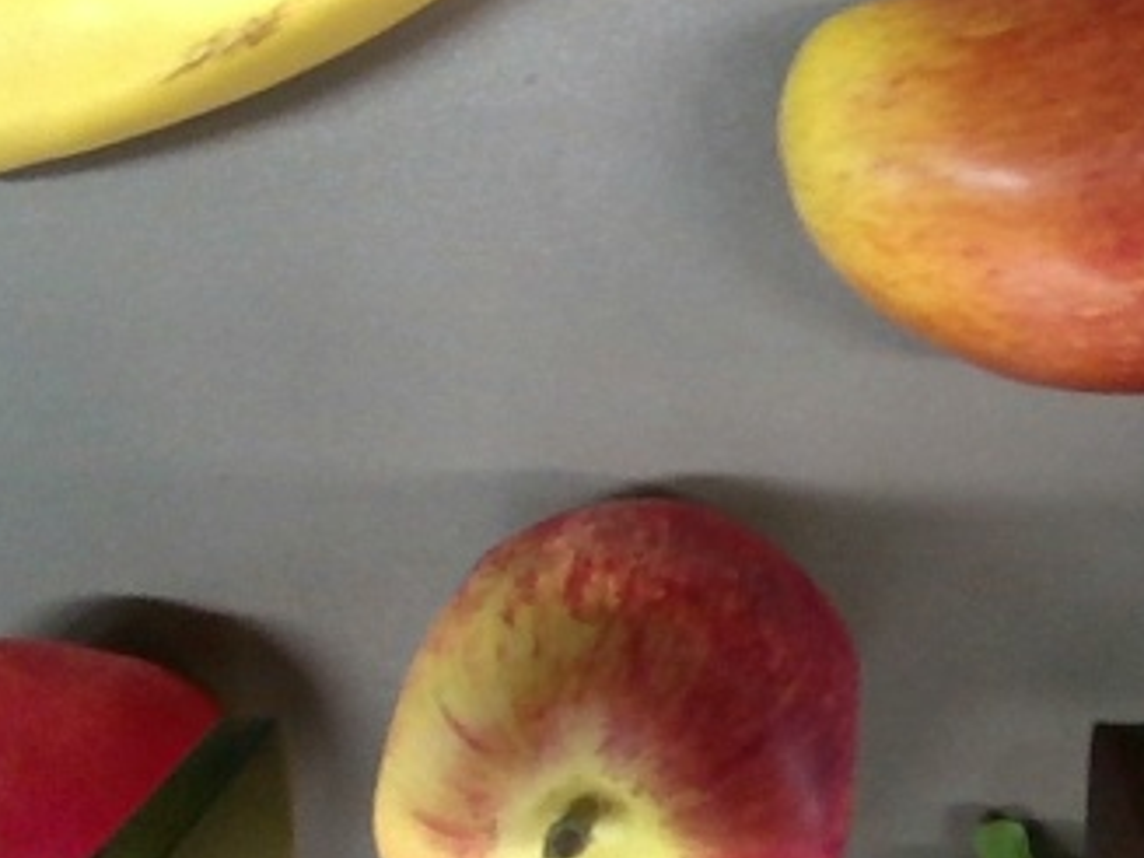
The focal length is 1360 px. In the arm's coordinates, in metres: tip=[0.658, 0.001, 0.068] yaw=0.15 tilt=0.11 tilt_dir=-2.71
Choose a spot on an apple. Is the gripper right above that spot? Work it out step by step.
Apple: at (624, 761)
Where the gripper would land: (705, 750)
Error right in the picture ≈ -0.011 m
Error up in the picture ≈ -0.001 m
Picture right, in the arm's axes = (cos(yaw), sin(yaw)) = (cos(0.15), sin(0.15)) = (0.989, 0.149)
Picture up, in the arm's axes = (-sin(yaw), cos(yaw)) = (-0.149, 0.989)
Move = error right × picture right + error up × picture up = -0.011 × (0.989, 0.149) + (-0.001) × (-0.149, 0.989) = (-0.011, -0.003) m
New position = tip + move = (0.658, 0.001) + (-0.011, -0.003) = (0.647, -0.002) m
Length of the move = √((-0.011)² + (-0.003)²) = 0.011 m
Lined up (within 0.02 m)? 0.011 < 0.02, so yes
